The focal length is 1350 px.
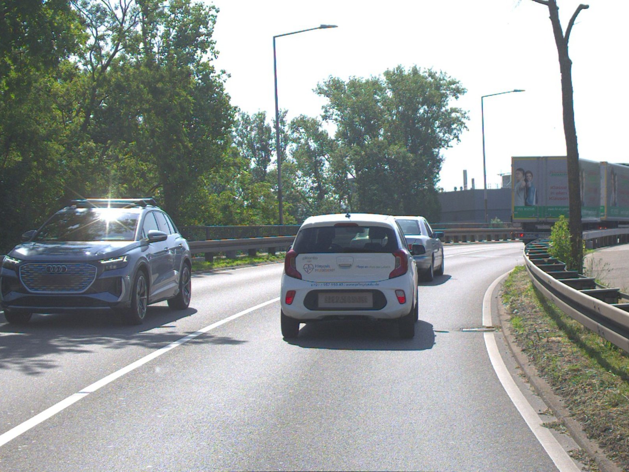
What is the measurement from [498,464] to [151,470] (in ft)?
6.91

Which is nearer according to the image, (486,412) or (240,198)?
(486,412)

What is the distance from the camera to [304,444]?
879 cm

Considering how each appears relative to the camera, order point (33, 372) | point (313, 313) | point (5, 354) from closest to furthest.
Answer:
point (33, 372) → point (5, 354) → point (313, 313)

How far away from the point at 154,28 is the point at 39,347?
31.6 metres

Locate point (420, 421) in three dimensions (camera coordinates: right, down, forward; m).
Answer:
(0.78, 1.35, 9.91)

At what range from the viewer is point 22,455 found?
8494 mm

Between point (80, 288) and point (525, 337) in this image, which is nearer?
point (525, 337)

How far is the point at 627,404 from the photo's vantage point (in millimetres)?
9407

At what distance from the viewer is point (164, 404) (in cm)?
1061

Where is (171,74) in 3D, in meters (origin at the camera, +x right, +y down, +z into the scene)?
(-4.02, -4.53, 37.97)

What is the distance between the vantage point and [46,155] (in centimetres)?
3427

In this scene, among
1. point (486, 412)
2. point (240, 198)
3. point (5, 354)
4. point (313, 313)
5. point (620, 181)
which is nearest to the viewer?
point (486, 412)

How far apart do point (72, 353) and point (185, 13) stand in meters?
32.9

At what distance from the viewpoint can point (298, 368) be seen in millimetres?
13067

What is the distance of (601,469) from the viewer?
793 centimetres

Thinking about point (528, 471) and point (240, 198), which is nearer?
point (528, 471)

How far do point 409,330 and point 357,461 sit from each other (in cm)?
723

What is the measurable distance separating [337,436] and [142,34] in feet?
126

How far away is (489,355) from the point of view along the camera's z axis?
14.3 meters

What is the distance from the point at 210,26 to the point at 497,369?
33.9 m

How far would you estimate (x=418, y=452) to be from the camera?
28.2 ft

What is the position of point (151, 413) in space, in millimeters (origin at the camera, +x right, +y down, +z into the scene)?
(-1255, 1354, 10370)
